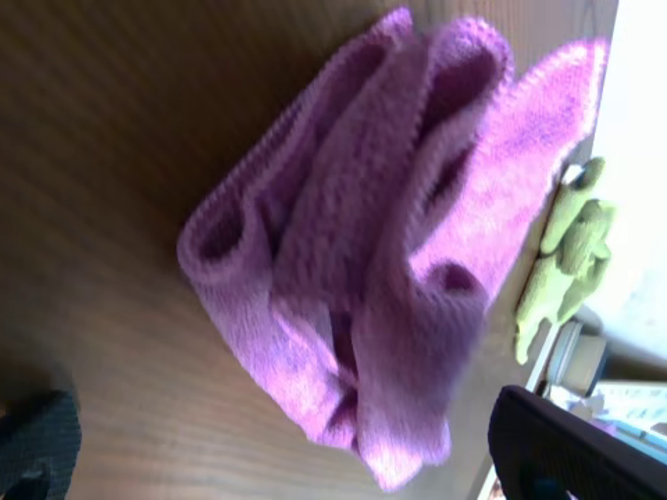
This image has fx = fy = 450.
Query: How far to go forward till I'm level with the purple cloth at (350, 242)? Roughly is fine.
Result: Depth-wise, along the approach, the purple cloth lies in front of the fingers by 2 cm.
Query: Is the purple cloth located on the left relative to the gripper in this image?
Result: No.
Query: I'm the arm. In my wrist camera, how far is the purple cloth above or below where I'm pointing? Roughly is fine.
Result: In the tool frame, the purple cloth's up/down displacement from the approach line is 3 cm up.
